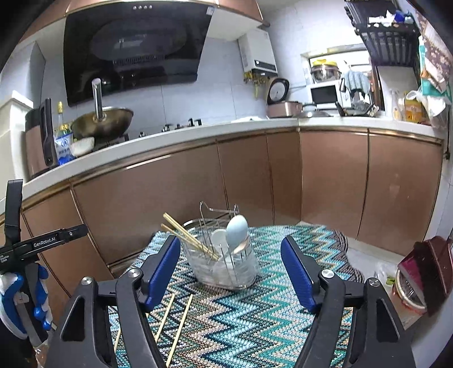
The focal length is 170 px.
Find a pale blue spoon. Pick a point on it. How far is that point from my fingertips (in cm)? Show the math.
Where the fingertips would meet: pixel (232, 240), depth: about 12.9 cm
Pale blue spoon: pixel (237, 229), depth: about 26.7 cm
Ahead = object depth - fingertip depth = 26.7 - 12.9 = 13.8 cm
Right of the fingertips: about 0.9 cm
Down from the fingertips: about 2.1 cm
Distance = sqrt(ahead^2 + right^2 + down^2) = sqrt(13.8^2 + 0.9^2 + 2.1^2) = 14.0 cm
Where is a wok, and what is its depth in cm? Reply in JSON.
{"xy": [102, 122], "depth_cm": 50.7}
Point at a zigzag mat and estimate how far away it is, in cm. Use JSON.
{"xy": [255, 320], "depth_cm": 24.8}
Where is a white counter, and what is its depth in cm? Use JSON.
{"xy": [198, 136], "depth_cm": 60.7}
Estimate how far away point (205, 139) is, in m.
0.634
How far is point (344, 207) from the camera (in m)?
0.876
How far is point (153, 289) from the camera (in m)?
0.069
